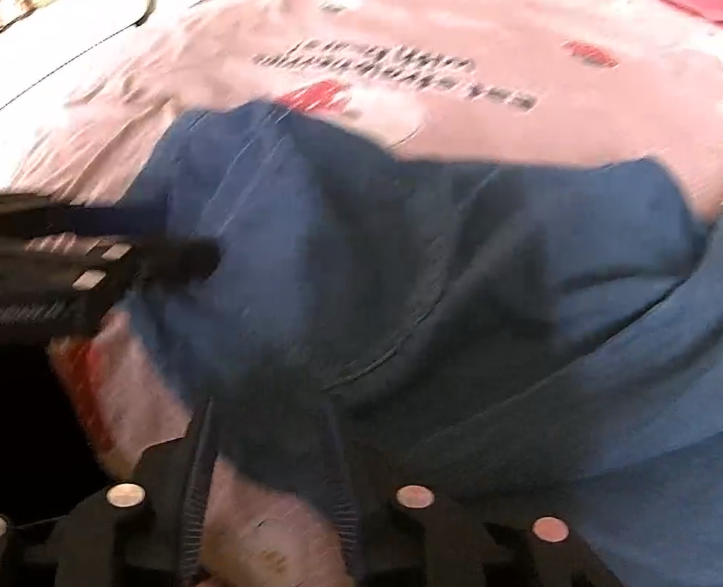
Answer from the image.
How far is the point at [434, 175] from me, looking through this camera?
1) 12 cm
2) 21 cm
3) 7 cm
2)
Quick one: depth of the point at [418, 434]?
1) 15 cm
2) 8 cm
1)
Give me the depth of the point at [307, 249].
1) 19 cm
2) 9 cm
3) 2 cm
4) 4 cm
1)
